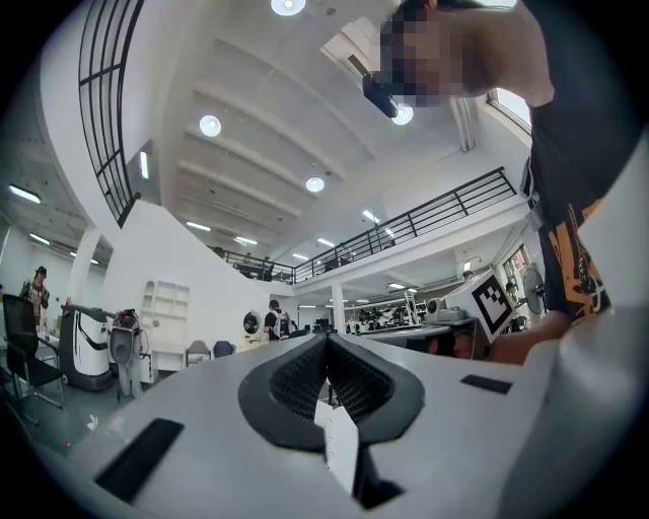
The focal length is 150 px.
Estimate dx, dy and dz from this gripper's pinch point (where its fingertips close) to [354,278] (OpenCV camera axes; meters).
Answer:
(0.790, 0.475, 4.058)

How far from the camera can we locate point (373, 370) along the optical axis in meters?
0.064

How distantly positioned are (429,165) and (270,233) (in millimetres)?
6613

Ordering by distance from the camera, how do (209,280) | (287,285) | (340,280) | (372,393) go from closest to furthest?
(372,393)
(209,280)
(340,280)
(287,285)

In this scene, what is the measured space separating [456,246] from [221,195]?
23.281 ft

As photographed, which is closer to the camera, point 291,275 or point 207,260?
point 207,260

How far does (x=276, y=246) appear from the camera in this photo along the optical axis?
6.748 metres

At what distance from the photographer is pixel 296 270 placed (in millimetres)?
6265

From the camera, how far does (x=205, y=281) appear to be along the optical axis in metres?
2.892

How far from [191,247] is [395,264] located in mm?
4798

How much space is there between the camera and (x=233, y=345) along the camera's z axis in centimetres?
285.4

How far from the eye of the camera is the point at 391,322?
335.6 centimetres

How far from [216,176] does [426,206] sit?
20.657 ft

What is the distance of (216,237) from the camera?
5817mm

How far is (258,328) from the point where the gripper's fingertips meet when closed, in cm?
407.9

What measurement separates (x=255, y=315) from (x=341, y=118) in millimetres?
5395

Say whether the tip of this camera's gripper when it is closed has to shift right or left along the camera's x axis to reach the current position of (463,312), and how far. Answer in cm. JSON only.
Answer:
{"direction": "right", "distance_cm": 14.2}

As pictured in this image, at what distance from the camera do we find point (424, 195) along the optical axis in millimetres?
3802

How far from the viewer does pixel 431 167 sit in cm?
371.2

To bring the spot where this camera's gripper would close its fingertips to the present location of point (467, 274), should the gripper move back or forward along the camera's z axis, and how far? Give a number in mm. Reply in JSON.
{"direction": "forward", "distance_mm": 2180}

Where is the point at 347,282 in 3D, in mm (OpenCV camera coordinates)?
(647, 689, 4487)

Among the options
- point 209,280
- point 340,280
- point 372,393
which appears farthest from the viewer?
point 340,280

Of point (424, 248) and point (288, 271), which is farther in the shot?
point (288, 271)

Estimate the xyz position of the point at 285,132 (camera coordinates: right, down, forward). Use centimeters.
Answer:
(-105.5, -335.4, 329.1)

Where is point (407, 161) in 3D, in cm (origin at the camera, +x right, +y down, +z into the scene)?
(246.5, -295.6, 385.5)

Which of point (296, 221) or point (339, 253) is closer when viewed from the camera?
point (339, 253)

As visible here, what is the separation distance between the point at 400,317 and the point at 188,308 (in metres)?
4.655
